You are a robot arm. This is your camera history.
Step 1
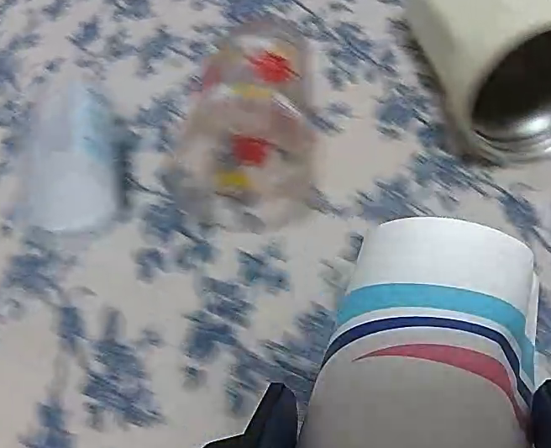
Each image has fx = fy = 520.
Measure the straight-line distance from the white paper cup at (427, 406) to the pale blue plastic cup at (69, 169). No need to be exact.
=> around 8 inches
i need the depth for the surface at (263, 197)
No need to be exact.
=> around 10 inches
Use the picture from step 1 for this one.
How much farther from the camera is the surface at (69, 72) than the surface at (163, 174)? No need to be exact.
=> around 3 inches
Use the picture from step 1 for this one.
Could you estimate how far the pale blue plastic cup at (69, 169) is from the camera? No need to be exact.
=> around 10 inches
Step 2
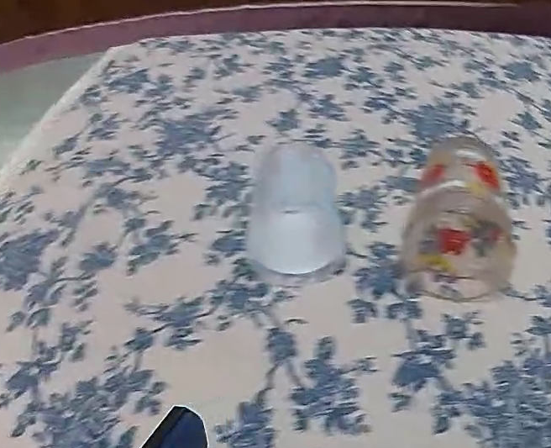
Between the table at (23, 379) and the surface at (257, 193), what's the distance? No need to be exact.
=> around 7 inches
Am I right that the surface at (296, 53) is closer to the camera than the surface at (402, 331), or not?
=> no
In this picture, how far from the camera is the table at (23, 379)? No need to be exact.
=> around 11 inches
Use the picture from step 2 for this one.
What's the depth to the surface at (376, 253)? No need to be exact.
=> around 13 inches
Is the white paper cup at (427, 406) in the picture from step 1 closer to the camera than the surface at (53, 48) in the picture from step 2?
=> yes
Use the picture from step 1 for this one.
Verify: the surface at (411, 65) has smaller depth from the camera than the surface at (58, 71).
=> yes
